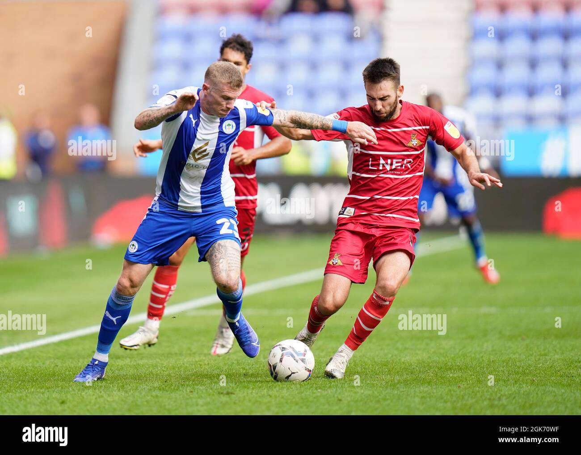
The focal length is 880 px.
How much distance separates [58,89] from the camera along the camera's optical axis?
26469 millimetres

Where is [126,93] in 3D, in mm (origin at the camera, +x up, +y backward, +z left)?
(3636, -23891, 4449)

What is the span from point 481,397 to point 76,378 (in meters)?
2.61

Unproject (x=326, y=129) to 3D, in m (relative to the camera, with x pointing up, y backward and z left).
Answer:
(0.65, -5.88, -0.24)

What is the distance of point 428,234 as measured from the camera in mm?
18328

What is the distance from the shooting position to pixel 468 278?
1198 cm

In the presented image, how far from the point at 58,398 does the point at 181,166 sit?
5.75 ft

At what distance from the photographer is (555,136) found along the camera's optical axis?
1869cm

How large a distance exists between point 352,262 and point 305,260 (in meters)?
8.38

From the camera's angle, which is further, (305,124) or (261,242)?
(261,242)

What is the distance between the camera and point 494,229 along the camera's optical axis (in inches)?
710

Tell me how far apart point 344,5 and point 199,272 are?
42.5ft

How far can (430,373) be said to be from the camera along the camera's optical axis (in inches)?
235

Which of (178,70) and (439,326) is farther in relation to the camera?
(178,70)

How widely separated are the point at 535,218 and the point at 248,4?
1124cm

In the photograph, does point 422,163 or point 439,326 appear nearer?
point 422,163

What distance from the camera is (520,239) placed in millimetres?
17094

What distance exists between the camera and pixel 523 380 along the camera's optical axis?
5.67 m

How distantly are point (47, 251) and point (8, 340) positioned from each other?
7.59 m

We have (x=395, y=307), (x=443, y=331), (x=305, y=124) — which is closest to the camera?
(x=305, y=124)

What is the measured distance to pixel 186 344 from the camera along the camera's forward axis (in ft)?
24.8

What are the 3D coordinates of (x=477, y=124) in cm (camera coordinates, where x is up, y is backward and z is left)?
(249, -2122, -452)

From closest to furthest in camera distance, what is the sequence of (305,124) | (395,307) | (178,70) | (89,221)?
1. (305,124)
2. (395,307)
3. (89,221)
4. (178,70)
